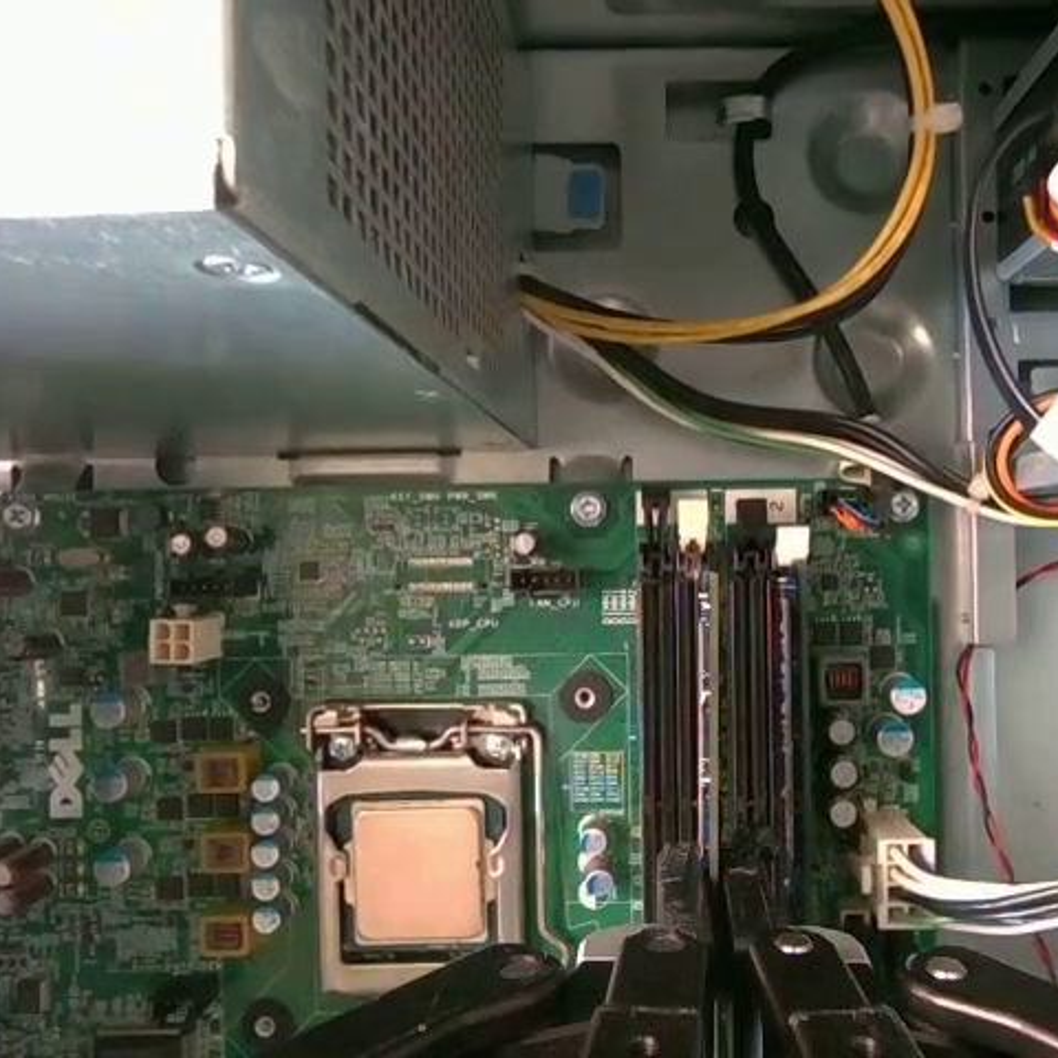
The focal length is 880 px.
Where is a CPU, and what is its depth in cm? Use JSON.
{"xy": [417, 871], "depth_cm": 19.4}
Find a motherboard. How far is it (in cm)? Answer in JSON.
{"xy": [87, 574], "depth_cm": 20.1}
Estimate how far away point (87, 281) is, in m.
0.076
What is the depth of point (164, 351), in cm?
10.5
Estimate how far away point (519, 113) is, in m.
0.194
